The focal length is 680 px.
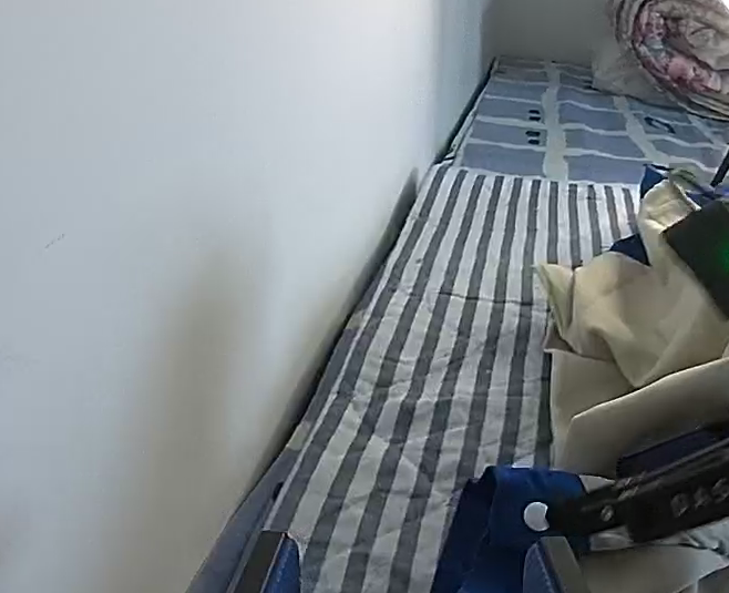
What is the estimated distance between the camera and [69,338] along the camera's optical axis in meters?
0.21

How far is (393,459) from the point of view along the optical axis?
39.0 centimetres

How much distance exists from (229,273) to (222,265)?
1.1 centimetres

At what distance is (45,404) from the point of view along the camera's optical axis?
0.20 m

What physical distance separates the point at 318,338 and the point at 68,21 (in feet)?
1.16

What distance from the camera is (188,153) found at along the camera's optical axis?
28.0 cm

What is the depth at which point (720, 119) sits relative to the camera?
1.30m

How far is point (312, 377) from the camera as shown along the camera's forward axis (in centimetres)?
50.8

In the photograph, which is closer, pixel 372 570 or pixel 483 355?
pixel 372 570

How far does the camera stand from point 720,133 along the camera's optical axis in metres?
1.20

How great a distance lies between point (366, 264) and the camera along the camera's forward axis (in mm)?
643

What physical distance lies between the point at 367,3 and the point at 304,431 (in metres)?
0.34

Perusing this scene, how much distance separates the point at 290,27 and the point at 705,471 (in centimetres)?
31.8

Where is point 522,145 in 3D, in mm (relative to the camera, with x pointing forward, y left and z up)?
(1022, -241, 238)

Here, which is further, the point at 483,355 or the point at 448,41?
the point at 448,41

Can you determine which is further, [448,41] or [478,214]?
[448,41]

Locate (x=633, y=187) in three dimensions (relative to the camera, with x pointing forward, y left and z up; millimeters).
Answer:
(820, -341, 146)

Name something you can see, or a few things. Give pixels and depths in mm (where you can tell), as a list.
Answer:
- rolled quilt (681,34): 1276 mm
- striped bed (403,389): 447 mm
- blue cuff (493,554)
